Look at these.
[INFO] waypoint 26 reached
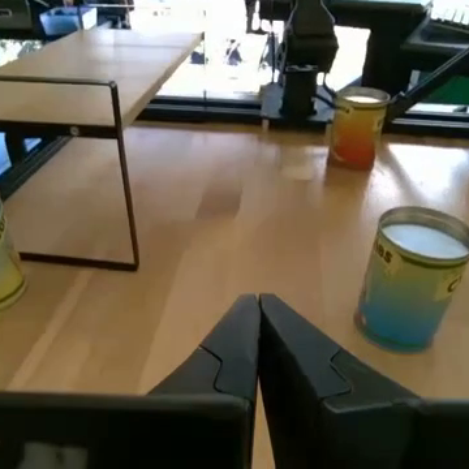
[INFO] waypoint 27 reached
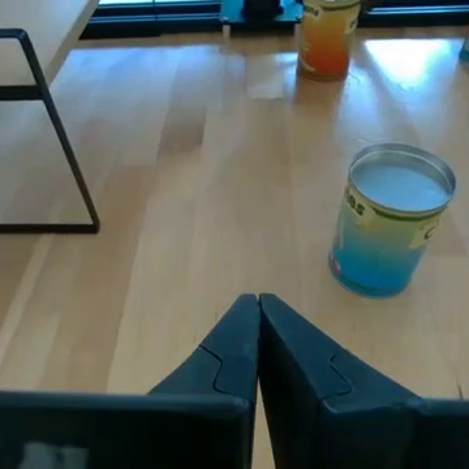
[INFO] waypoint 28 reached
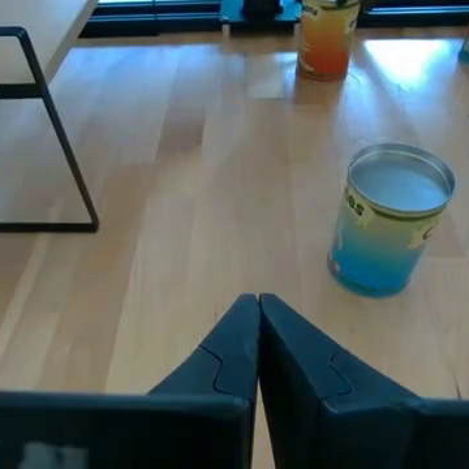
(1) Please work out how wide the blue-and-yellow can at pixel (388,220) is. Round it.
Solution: 6 cm
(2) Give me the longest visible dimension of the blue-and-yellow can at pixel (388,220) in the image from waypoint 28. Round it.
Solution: 11 cm
